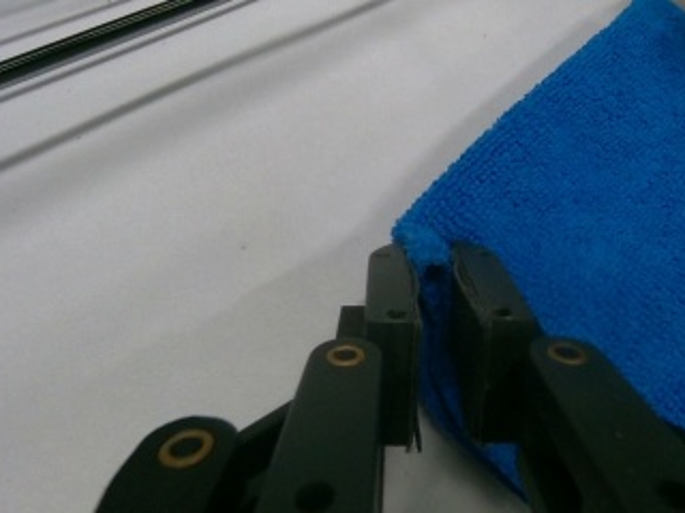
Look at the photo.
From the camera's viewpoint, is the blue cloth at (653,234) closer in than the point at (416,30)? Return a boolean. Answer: True
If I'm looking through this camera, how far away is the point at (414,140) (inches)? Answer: 5.2 inches.
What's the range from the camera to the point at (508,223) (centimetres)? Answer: 10.0 centimetres.
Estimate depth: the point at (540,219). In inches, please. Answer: 3.9 inches.
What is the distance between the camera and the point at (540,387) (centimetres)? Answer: 5.9 centimetres.
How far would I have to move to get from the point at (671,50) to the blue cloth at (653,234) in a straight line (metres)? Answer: 0.069 metres.
